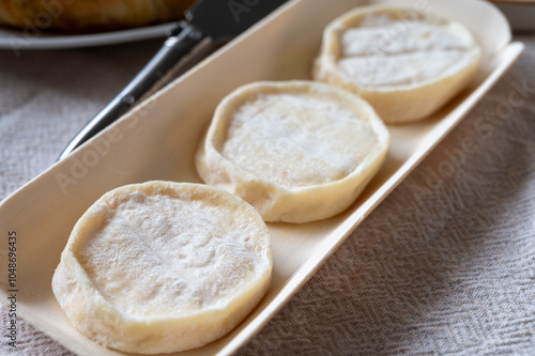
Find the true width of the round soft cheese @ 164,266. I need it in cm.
6cm

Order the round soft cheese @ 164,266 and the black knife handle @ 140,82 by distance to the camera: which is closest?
the round soft cheese

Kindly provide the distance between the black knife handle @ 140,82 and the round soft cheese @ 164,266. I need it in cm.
10cm

